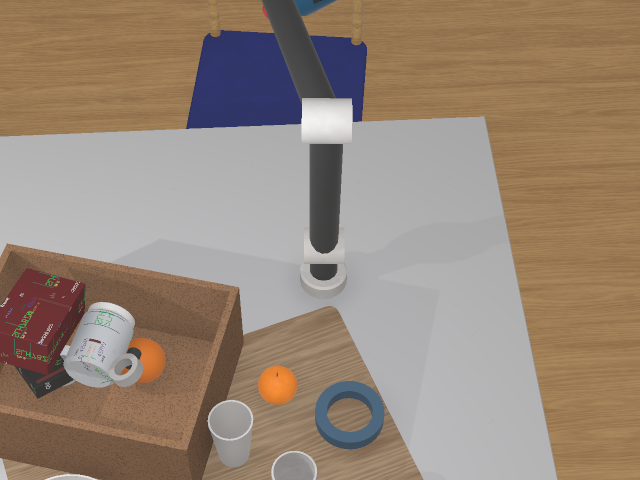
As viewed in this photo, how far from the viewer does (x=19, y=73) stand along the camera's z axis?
144.65 inches

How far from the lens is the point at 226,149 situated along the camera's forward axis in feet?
7.52

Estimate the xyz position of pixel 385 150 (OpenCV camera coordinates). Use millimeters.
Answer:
(129, -177, 2293)

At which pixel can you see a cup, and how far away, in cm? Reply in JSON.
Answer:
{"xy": [231, 426], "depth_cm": 187.3}

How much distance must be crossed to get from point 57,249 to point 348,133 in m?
0.77

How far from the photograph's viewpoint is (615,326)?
311.8cm

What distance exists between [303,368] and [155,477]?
0.33 meters

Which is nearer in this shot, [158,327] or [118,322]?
[118,322]

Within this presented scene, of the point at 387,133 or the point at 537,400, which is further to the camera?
the point at 387,133

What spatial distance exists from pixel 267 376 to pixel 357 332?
0.20 meters

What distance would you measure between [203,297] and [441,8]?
7.297 ft

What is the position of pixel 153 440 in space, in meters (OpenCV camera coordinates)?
(-0.246, 0.297, 1.719)

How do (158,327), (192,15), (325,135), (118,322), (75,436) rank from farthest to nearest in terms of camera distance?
1. (192,15)
2. (158,327)
3. (118,322)
4. (75,436)
5. (325,135)

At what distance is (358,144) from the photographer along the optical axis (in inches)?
90.61

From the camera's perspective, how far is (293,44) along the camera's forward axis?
172.9cm

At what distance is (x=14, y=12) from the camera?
384.4 cm

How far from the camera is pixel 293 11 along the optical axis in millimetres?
1795

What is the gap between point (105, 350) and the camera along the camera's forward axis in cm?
185.0
